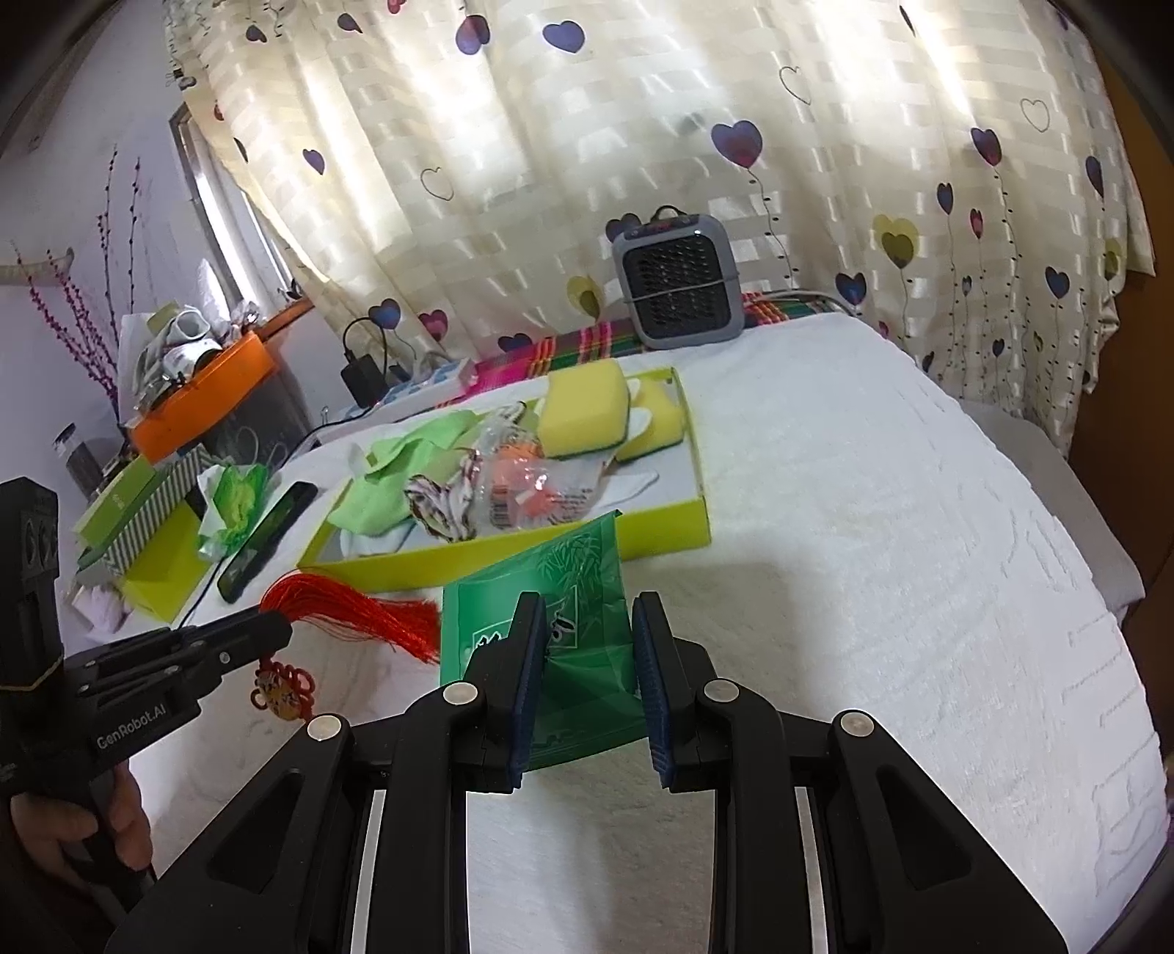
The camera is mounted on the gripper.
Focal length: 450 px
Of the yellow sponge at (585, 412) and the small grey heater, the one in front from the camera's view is the yellow sponge.
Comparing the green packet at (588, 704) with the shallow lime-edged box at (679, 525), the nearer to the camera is the green packet.
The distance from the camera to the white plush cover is 7.1 inches.
